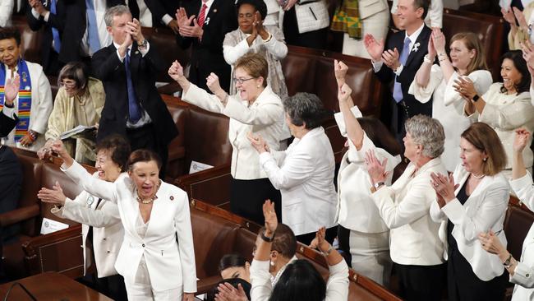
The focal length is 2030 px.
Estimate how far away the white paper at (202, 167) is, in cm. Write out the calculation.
Edges: (191, 161), (213, 167)
Actual span ≈ 15.0 cm
Span in pixels = sqrt((213 - 191)^2 + (167 - 161)^2) = 23 px
Distance from the camera = focal length * actual span / span in pixels = 2030 * 15.0 / 23 = 1323.9 cm
